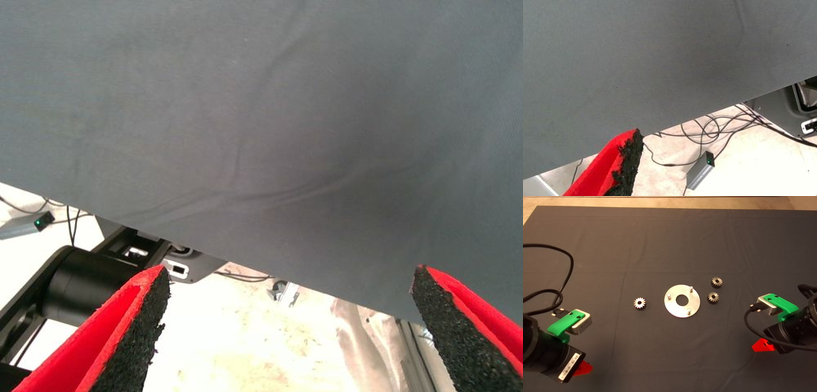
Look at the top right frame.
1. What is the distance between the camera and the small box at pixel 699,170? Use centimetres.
126.0 centimetres
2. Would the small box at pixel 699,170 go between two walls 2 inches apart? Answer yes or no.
No
